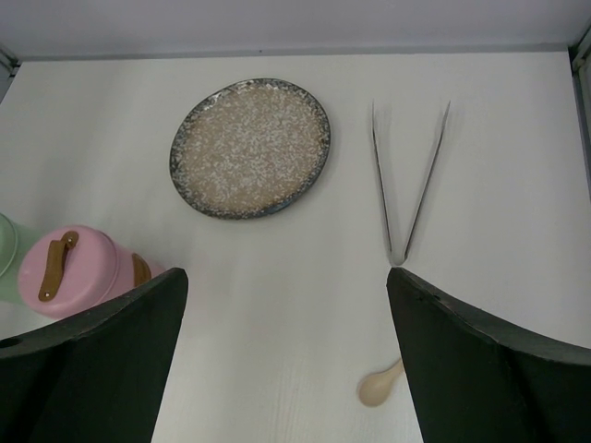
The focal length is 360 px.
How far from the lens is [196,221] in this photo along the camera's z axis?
1.912 feet

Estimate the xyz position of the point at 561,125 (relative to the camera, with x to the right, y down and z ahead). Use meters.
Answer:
(0.402, -0.150, 0.539)

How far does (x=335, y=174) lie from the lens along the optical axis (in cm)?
57.0

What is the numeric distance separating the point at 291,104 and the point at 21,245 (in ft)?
1.476

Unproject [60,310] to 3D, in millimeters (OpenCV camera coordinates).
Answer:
(-250, 92, 381)

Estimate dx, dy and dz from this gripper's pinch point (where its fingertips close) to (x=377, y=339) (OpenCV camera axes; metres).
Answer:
(0.110, 0.129, 0.321)

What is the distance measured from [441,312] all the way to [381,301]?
405 mm

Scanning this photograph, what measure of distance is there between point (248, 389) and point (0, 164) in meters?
0.662

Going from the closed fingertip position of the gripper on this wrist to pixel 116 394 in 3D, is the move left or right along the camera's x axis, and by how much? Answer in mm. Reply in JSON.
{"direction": "left", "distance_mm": 41}

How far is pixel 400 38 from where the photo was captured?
2.107 ft

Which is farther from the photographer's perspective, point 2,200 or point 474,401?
point 2,200

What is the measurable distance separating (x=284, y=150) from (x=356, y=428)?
412 millimetres

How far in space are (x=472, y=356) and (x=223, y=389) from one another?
461mm

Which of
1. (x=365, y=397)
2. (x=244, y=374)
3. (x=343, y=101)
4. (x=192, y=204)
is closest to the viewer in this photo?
(x=365, y=397)

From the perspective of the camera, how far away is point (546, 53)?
591 millimetres

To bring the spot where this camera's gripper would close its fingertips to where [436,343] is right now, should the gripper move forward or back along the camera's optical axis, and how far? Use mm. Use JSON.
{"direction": "back", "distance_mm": 48}

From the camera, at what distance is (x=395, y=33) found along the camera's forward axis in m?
0.637

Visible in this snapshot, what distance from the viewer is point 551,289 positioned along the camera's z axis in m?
0.457

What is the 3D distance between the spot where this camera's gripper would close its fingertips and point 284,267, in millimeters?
381

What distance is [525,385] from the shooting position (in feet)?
0.205

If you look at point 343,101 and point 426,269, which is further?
point 343,101

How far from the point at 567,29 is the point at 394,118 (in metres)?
0.312

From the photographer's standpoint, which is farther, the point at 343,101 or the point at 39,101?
the point at 39,101

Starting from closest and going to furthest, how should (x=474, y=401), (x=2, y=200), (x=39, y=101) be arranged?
(x=474, y=401)
(x=2, y=200)
(x=39, y=101)

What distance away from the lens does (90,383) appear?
0.255 ft

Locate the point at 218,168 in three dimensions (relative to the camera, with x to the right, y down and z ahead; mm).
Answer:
(-129, -94, 605)

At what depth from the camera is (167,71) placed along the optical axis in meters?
0.724
